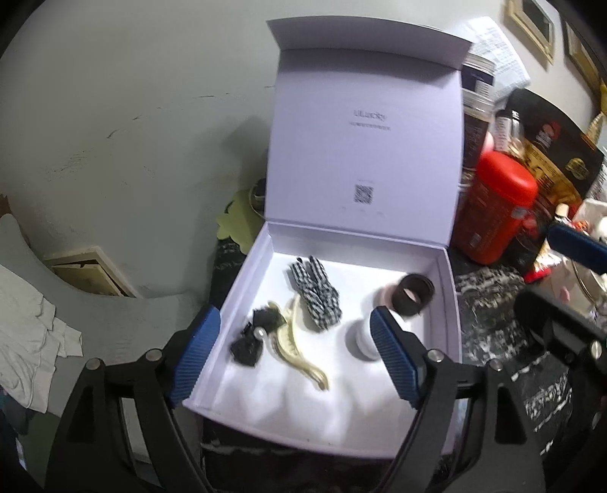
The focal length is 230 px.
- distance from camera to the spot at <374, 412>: 172 mm
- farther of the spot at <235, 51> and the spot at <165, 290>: The spot at <165, 290>
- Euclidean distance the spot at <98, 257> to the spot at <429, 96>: 826 mm
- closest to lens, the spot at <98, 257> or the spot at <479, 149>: The spot at <479, 149>
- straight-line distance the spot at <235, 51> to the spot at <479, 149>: 367 mm
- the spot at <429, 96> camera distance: 190 mm
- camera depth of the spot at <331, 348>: 223 mm
